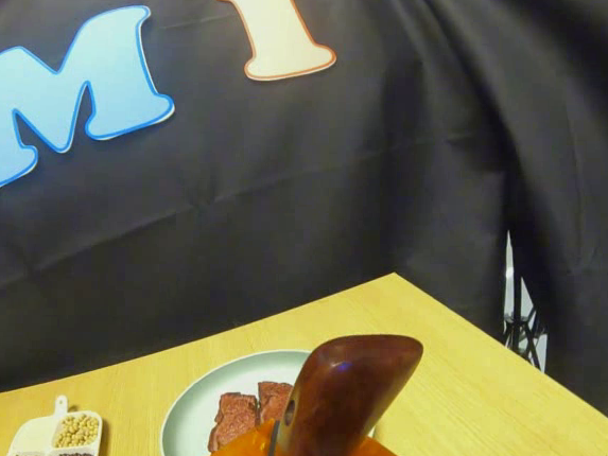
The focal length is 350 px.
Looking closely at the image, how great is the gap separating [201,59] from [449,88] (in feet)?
1.42

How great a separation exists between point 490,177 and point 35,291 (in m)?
0.82

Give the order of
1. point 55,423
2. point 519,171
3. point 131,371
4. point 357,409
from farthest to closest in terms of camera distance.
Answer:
1. point 519,171
2. point 131,371
3. point 55,423
4. point 357,409

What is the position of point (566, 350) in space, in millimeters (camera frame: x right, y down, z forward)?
(488, 228, 447)

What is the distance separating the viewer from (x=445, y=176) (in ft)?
1.86

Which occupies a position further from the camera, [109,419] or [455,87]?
[455,87]

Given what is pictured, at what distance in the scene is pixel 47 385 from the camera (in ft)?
1.17

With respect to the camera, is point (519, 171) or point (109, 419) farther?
point (519, 171)

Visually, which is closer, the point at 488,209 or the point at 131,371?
the point at 131,371

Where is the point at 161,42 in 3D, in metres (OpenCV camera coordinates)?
(-0.227, -0.363, 0.452)

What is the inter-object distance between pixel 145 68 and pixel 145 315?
46.3cm

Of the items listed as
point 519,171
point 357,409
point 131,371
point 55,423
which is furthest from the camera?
point 519,171

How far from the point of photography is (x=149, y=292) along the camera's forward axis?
495 millimetres

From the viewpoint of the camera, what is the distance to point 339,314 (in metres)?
0.42

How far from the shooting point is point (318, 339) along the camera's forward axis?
1.230 feet

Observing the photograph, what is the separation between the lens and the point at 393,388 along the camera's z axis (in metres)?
0.07

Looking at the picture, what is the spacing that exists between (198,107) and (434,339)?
0.49 metres

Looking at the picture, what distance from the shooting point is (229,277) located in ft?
1.75

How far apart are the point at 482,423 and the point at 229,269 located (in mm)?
433

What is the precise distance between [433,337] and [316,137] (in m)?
0.39

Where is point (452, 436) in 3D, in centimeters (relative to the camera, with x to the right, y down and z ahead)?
(12.2, 18.2, 20.3)

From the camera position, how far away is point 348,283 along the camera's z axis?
0.58m

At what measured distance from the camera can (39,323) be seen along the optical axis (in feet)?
1.40
